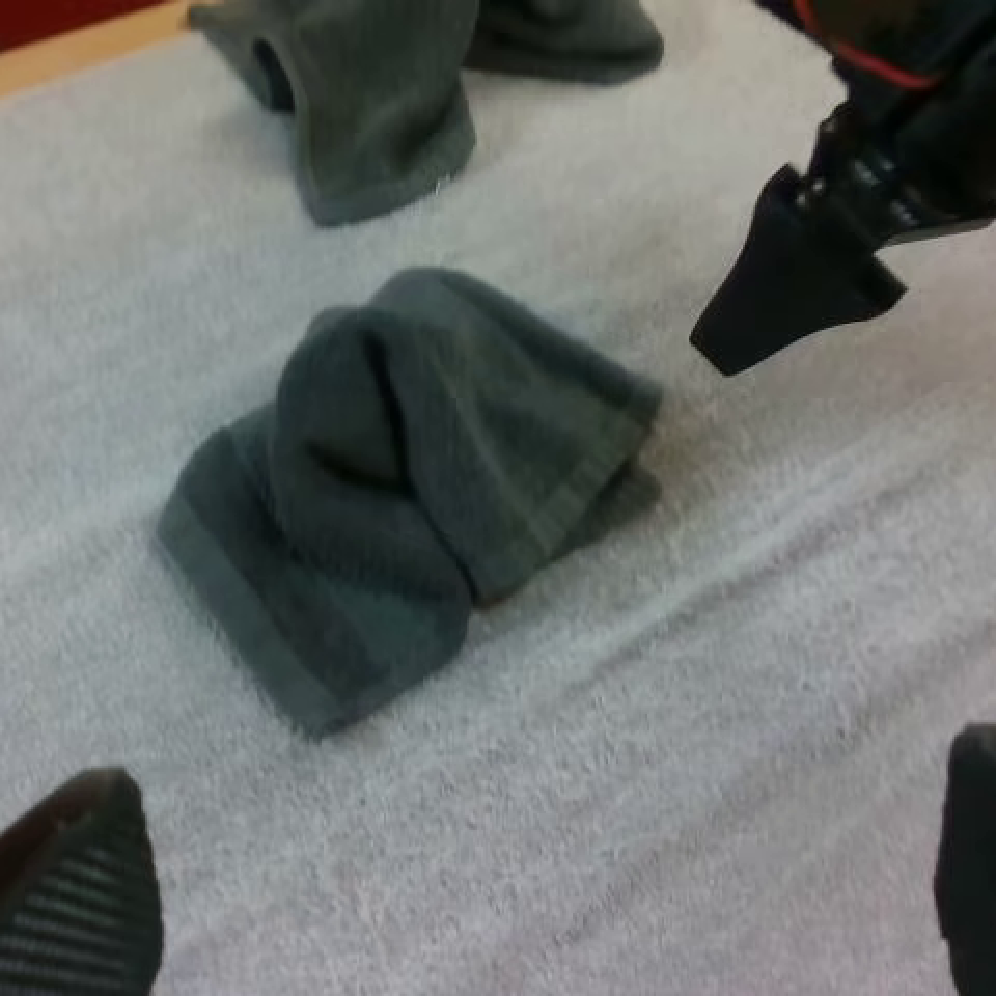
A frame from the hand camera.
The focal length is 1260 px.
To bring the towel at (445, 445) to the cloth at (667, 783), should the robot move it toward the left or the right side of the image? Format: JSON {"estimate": "right"}
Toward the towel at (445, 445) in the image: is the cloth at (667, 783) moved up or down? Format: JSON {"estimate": "up"}
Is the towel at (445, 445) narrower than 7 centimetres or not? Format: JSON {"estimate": false}
